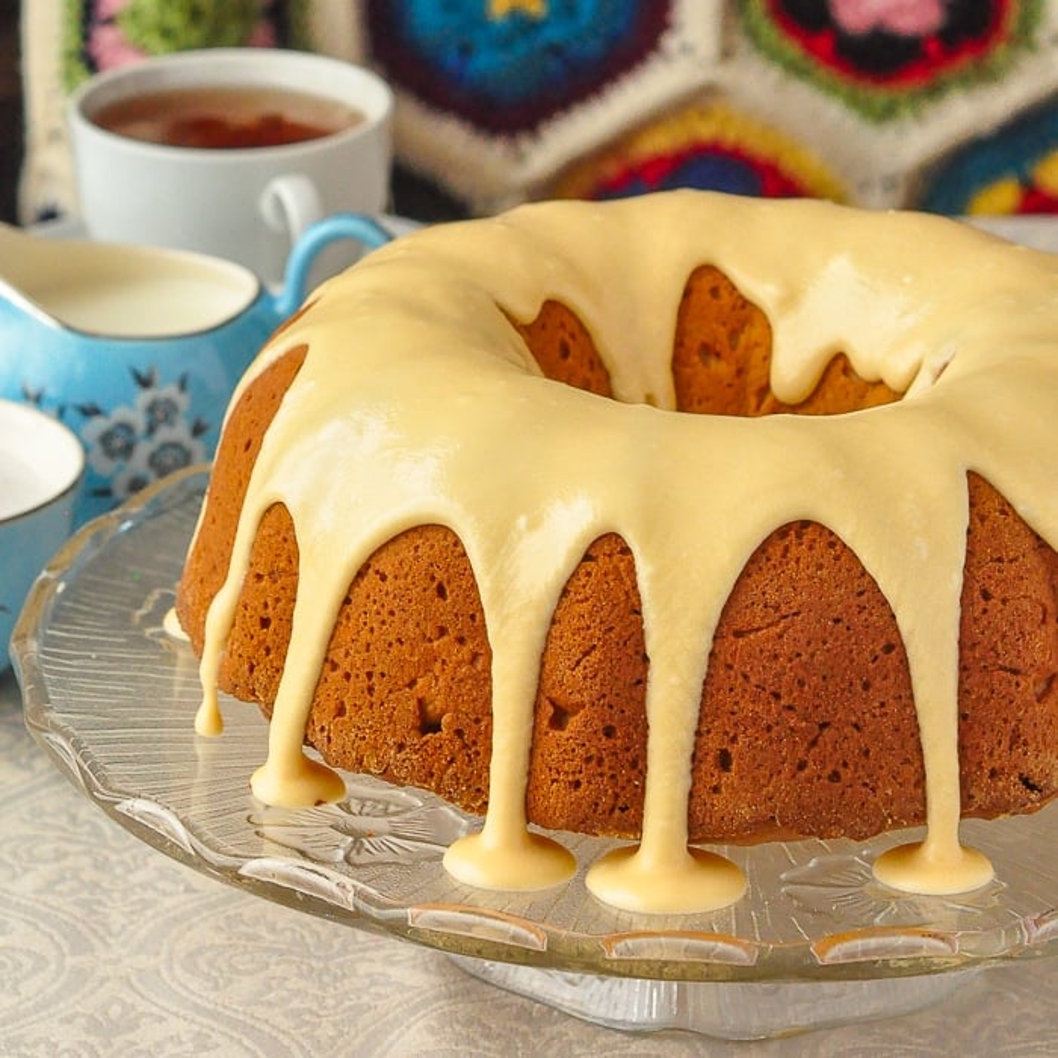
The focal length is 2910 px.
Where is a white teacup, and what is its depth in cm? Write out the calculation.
Location: (233, 179)
Edge pixels: (76, 170), (390, 139)
Apparent size = √((390 − 76)² + (170 − 139)²) = 316 px
Real size ≈ 9.5 cm
Distance from the camera = focal length × real size / apparent size = 2910 × 9.5 / 316 = 87.5 cm
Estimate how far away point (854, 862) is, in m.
0.608
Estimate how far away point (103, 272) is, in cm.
79.3
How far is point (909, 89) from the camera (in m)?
0.997
